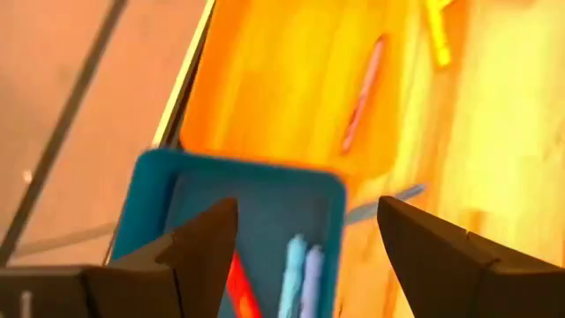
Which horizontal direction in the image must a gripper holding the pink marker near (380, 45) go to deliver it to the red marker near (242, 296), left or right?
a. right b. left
b. left
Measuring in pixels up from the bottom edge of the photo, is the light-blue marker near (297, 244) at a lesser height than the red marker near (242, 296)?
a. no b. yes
a. no
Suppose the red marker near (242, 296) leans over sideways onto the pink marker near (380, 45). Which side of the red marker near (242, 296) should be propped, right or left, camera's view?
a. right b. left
a. right
